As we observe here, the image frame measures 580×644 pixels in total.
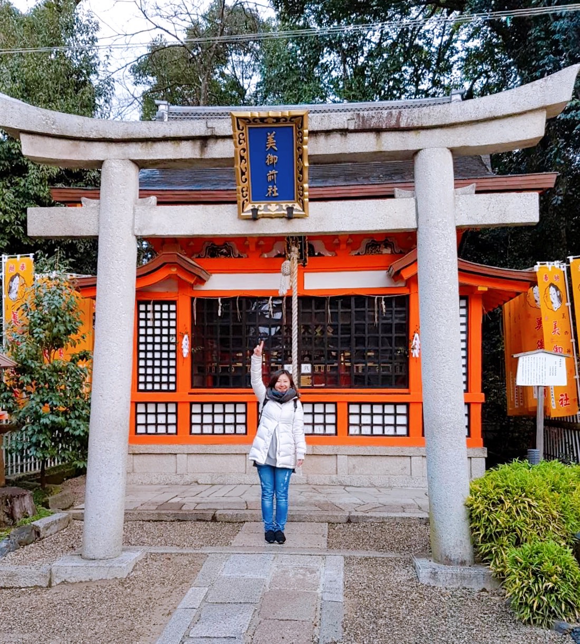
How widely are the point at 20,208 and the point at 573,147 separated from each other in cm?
1395

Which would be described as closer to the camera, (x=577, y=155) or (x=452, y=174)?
(x=452, y=174)

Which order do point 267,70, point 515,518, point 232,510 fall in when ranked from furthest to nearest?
point 267,70, point 232,510, point 515,518

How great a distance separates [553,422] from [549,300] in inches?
101

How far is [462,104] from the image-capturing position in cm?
452

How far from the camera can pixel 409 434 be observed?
790 cm

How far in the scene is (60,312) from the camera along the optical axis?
698 cm

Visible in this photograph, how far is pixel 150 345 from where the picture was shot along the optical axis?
8305mm

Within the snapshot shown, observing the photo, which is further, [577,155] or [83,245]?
[83,245]

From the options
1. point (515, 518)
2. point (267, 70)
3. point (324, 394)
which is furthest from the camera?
point (267, 70)

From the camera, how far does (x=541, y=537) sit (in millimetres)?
4094

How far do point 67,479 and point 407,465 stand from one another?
5656 mm

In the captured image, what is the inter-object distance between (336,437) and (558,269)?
4433 mm

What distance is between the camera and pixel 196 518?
20.4 ft

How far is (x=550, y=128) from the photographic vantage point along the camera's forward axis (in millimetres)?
11898

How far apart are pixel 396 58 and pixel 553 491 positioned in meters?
16.2

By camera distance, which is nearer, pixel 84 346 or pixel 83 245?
pixel 84 346

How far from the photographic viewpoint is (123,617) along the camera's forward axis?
3.80 metres

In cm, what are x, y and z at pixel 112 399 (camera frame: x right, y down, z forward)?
(-165, 71, 463)

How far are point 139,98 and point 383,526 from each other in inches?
775

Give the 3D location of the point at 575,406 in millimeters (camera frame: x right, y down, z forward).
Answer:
(4469, 1329, 7809)

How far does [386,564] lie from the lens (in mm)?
4703

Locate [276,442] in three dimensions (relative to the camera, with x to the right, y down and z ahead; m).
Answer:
(-0.14, 1.22, 5.05)
